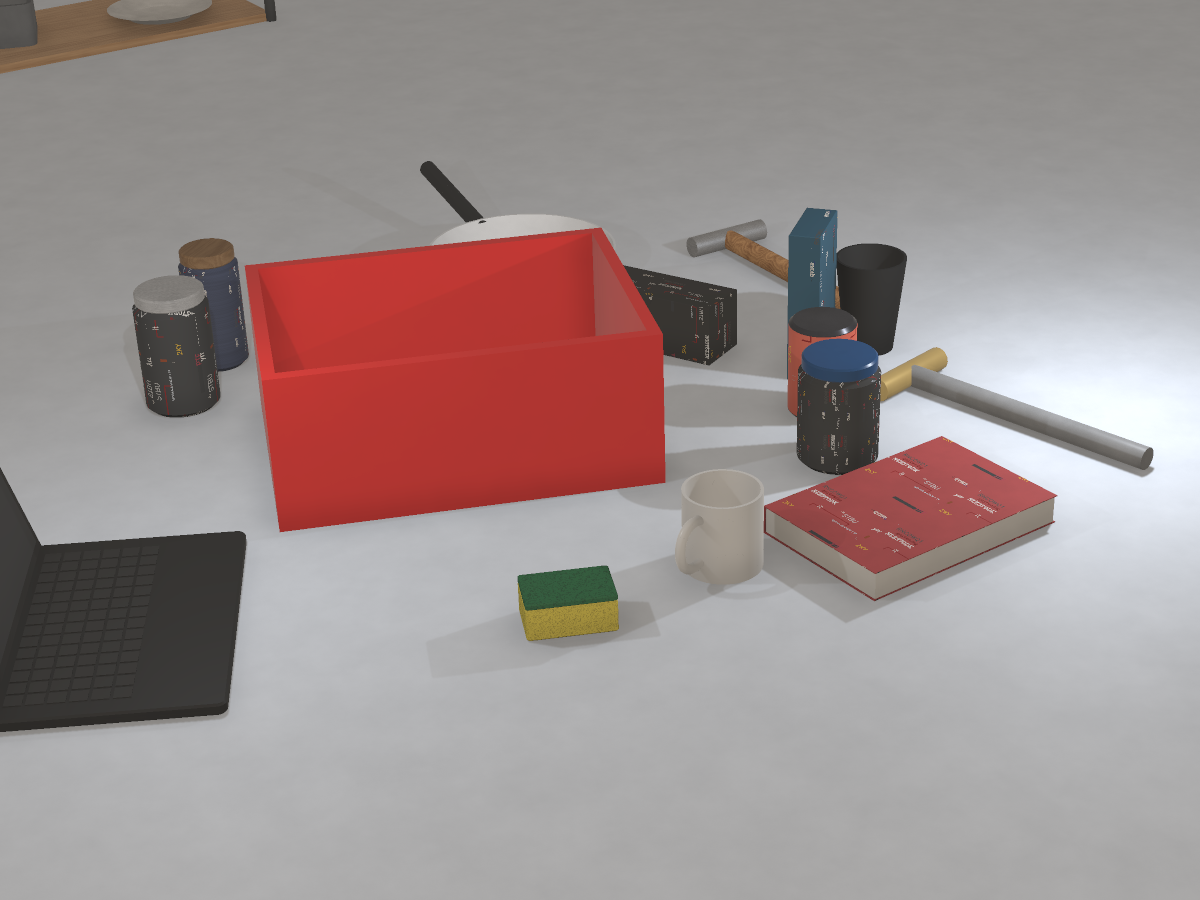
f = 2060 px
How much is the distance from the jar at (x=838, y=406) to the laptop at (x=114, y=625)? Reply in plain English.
As the crow flies, the jar at (x=838, y=406) to the laptop at (x=114, y=625) is 0.7 m.

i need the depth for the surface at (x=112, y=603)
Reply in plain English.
Along the camera's viewing axis, the surface at (x=112, y=603) is 1.9 m out.

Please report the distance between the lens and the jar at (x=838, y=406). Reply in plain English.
From the lens, the jar at (x=838, y=406) is about 2.1 m away.

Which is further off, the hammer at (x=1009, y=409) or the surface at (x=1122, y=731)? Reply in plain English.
Checking the hammer at (x=1009, y=409) against the surface at (x=1122, y=731), the farther from the camera turns out to be the hammer at (x=1009, y=409).

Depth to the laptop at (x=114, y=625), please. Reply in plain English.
The depth of the laptop at (x=114, y=625) is 1.9 m.

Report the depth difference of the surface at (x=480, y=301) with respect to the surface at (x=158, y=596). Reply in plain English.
The depth of the surface at (x=480, y=301) minus the depth of the surface at (x=158, y=596) comes out to 0.4 m.

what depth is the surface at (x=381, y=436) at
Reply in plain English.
The distance from the camera to the surface at (x=381, y=436) is 2.1 m.

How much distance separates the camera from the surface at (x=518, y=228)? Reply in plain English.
The scene depth at the surface at (x=518, y=228) is 2.7 m.

